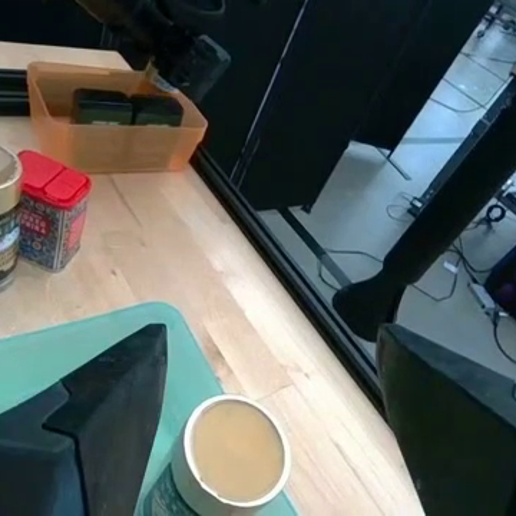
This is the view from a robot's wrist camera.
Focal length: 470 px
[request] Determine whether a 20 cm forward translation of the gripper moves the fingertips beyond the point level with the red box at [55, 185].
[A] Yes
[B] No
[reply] B
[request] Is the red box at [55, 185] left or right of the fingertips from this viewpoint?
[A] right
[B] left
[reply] B
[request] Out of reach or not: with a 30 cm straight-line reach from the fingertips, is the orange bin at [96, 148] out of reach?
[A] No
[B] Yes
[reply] B
